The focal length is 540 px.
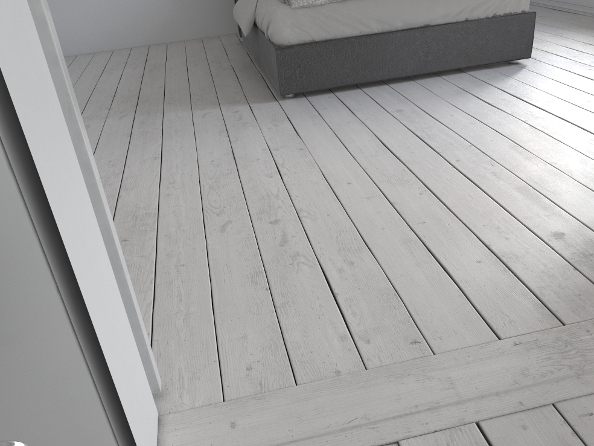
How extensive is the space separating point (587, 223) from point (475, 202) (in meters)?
0.37

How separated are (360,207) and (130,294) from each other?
42.3 inches

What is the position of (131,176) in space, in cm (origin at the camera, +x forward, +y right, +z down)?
(245, -76, -21)

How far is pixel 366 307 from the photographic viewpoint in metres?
1.48

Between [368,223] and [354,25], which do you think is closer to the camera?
[368,223]

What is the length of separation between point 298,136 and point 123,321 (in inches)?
70.8

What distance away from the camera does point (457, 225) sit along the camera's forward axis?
181 cm

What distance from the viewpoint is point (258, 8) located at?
352 cm

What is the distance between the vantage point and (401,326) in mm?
1403

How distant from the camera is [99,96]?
3.74 meters

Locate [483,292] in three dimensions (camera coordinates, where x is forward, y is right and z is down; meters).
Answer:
(1.49, 0.52, 0.19)

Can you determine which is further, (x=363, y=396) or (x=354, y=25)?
(x=354, y=25)

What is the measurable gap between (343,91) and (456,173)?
1.34m

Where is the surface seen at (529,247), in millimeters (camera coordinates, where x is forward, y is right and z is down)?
(1660, 721, 76)

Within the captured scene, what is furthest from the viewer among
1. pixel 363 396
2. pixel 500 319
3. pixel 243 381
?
pixel 500 319

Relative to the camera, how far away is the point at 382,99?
3097mm

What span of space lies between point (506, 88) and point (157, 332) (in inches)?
97.2

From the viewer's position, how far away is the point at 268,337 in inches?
55.7

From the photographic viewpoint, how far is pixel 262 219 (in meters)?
1.98

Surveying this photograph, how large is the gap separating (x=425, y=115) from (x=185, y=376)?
1.98 m

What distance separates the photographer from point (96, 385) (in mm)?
887

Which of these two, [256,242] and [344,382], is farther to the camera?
[256,242]

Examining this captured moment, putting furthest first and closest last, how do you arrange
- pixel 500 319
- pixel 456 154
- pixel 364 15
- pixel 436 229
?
1. pixel 364 15
2. pixel 456 154
3. pixel 436 229
4. pixel 500 319
